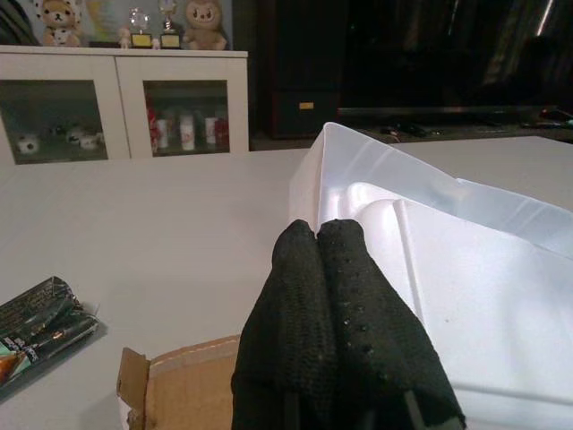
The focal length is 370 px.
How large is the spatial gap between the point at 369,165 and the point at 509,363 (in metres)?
0.079

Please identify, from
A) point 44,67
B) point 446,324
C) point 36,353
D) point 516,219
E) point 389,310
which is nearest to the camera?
point 389,310

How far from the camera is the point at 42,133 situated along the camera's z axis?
97.0 cm

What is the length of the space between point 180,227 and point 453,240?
1.023ft

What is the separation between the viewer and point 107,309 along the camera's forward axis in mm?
271

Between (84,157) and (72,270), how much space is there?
2.773 feet

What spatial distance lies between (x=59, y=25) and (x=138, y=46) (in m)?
0.207

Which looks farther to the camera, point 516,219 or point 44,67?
point 44,67

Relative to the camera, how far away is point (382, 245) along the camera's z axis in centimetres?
12.8

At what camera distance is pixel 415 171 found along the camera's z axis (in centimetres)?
14.2

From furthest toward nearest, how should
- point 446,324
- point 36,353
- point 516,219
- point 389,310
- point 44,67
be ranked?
point 44,67
point 36,353
point 516,219
point 446,324
point 389,310

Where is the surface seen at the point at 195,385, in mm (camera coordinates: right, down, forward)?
(-51, 94, 201)

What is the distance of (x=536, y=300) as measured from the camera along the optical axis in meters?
0.132

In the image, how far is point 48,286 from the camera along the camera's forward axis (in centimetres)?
25.4

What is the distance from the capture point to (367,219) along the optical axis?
135mm

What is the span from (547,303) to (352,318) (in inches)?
4.39

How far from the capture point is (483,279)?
0.136 m

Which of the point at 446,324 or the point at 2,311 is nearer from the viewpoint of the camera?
the point at 446,324

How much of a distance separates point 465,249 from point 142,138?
100.6 centimetres

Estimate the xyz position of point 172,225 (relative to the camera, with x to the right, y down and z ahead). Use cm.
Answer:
(-12.8, 1.0, 40.1)

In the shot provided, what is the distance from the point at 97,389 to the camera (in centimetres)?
21.1

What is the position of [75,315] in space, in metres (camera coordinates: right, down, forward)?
(-0.147, 0.069, 0.249)

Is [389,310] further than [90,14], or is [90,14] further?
[90,14]
